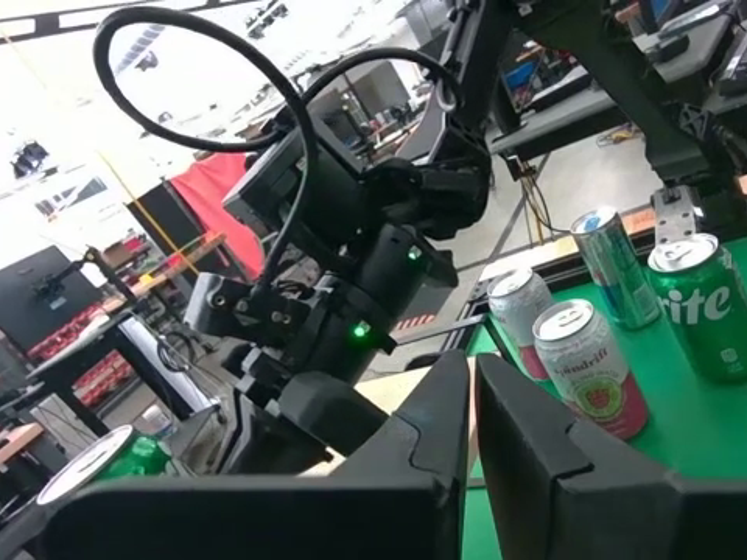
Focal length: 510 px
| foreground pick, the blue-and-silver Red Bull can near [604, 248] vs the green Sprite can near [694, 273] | green Sprite can |
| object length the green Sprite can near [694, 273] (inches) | 5.1 |
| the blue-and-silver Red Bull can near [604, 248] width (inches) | 2.0 |
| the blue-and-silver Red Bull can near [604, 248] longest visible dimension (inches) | 5.5 |
